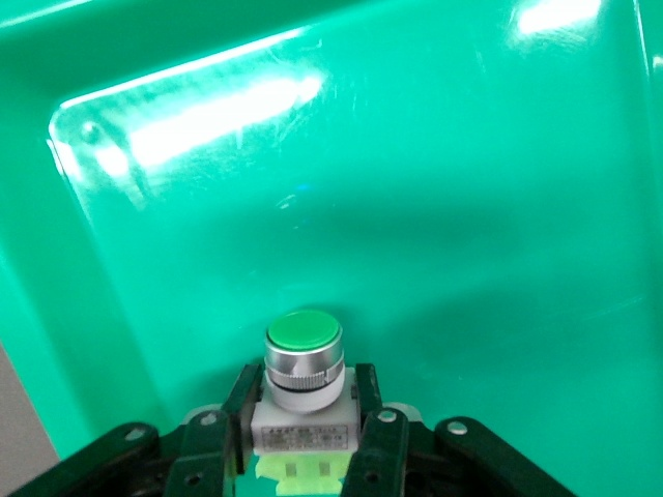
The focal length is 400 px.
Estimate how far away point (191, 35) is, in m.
0.13
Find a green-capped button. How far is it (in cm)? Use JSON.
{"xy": [300, 330], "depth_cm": 13.9}
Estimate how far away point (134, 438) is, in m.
0.11
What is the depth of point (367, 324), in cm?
16.1
